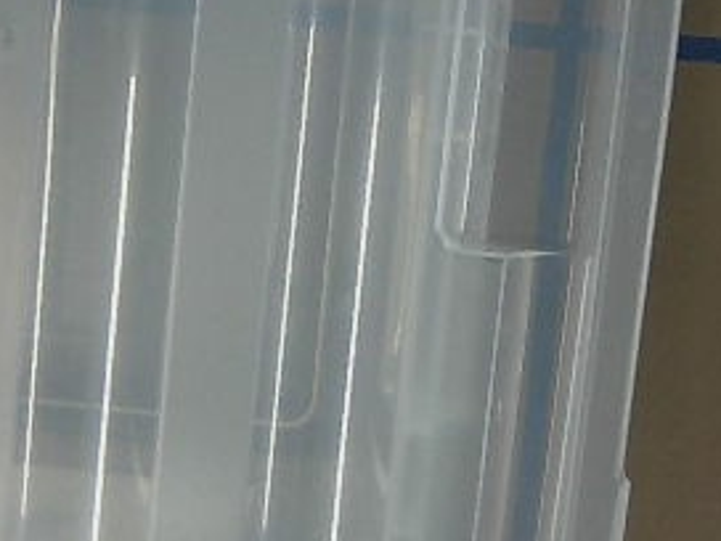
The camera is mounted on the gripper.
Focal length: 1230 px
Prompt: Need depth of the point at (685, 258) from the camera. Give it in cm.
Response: 49.8 cm.

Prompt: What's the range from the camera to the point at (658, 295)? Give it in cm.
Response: 50.2 cm.

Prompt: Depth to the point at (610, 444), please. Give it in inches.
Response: 12.8 in.

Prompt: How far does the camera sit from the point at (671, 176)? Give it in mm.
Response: 492 mm.

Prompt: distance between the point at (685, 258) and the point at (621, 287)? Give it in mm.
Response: 195 mm.

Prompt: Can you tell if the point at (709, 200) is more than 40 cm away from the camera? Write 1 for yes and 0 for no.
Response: 1

